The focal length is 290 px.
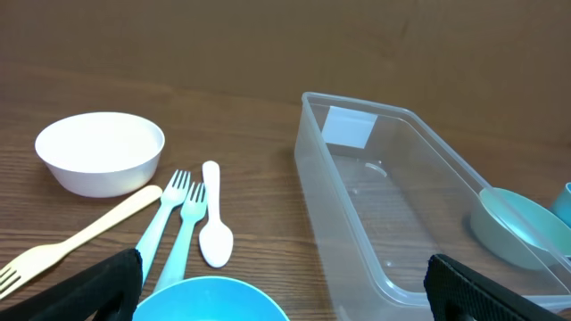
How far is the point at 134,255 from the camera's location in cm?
9.0

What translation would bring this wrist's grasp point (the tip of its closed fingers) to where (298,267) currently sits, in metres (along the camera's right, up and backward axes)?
(0.013, -0.073, -0.199)

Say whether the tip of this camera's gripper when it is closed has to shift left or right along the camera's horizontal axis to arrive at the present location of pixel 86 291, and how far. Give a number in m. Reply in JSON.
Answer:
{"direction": "left", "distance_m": 0.047}

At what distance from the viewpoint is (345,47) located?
0.58 meters

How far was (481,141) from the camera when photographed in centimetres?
72.4

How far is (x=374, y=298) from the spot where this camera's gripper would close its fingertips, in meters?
0.13

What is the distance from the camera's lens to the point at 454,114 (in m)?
0.71

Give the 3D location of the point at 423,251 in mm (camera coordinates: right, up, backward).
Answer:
(167, -109, -352)

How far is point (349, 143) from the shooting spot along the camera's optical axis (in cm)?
47.5

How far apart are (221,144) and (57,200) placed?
0.700 feet

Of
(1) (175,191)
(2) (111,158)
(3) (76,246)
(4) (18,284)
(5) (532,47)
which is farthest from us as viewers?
(5) (532,47)

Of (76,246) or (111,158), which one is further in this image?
(111,158)

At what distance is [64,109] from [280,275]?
0.40 m

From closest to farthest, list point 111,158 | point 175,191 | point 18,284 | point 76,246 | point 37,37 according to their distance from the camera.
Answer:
point 18,284 < point 76,246 < point 175,191 < point 111,158 < point 37,37

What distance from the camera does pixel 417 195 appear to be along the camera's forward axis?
0.42 metres

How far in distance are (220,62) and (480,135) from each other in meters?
0.68

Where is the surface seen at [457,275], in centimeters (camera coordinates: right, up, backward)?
(4.7, -3.1, -7.9)

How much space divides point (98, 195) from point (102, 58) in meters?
0.35

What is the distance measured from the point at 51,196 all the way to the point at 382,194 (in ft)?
1.33

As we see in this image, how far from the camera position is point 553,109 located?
2.453 ft

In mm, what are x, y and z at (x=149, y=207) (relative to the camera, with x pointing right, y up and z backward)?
(-147, -49, -310)

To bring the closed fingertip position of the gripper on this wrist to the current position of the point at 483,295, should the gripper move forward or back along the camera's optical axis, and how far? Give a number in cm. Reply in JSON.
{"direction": "back", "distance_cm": 2.7}

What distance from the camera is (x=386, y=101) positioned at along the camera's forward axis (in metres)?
0.66

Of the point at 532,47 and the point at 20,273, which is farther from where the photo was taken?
the point at 532,47

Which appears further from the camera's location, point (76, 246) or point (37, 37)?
point (37, 37)

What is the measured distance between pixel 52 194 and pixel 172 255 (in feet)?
0.49

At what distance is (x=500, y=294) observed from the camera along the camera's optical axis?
66 millimetres
